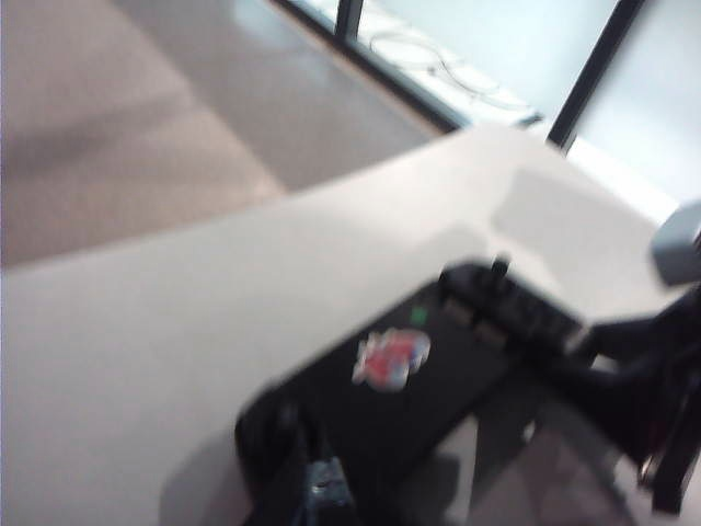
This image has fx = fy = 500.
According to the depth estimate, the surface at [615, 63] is 1.3 m from the camera.
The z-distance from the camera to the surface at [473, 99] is 2.1 m.
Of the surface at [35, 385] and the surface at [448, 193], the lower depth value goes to the surface at [35, 385].
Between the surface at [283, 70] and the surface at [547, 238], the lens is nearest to the surface at [547, 238].
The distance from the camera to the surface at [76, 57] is 1.8 m.
